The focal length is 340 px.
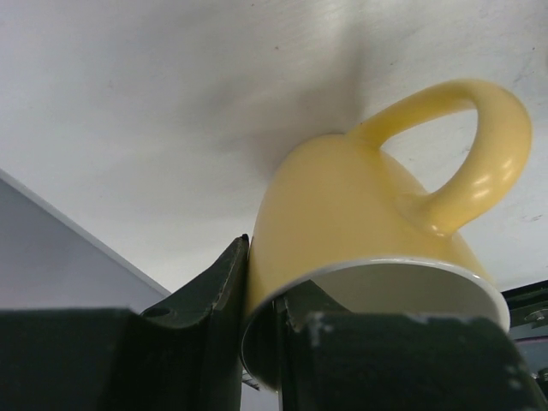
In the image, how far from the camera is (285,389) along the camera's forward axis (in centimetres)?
6.7

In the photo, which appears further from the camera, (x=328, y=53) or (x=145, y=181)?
(x=145, y=181)

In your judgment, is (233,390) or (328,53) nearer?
(233,390)

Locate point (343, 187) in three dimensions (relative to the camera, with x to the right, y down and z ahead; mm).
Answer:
(24, -7, 112)

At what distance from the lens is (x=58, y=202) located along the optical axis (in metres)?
0.182

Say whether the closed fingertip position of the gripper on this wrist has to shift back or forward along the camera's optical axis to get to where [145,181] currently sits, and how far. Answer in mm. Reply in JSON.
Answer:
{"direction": "forward", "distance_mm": 29}

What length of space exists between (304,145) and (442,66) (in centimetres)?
7.2

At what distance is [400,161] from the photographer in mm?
193

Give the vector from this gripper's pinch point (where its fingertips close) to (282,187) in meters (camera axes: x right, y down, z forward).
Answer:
(0.009, -0.026, -0.016)

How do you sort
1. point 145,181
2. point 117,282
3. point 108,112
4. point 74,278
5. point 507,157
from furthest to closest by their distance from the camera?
point 117,282, point 74,278, point 145,181, point 108,112, point 507,157

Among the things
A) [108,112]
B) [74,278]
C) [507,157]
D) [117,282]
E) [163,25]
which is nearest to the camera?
[507,157]

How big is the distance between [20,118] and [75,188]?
4.4 cm

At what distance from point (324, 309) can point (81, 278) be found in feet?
0.695

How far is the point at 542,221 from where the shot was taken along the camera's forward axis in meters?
0.265

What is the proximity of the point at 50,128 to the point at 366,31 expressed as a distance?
5.62 inches

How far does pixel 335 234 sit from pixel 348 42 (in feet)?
0.293

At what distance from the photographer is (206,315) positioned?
0.231ft

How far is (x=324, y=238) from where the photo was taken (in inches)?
3.67

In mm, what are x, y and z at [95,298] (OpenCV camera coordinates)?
(-128, 64, 241)

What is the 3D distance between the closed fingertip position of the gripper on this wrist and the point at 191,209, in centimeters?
6.9

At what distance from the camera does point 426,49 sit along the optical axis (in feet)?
0.476

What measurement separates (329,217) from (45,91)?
4.95 inches

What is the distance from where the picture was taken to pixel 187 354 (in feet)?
0.162

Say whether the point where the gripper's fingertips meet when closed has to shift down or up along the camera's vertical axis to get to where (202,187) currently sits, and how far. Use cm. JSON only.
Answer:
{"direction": "up", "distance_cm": 2.9}

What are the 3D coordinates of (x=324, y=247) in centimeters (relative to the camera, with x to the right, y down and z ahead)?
(1.4, 1.0, 9.1)

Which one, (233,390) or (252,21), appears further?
(252,21)

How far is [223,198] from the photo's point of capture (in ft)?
0.645
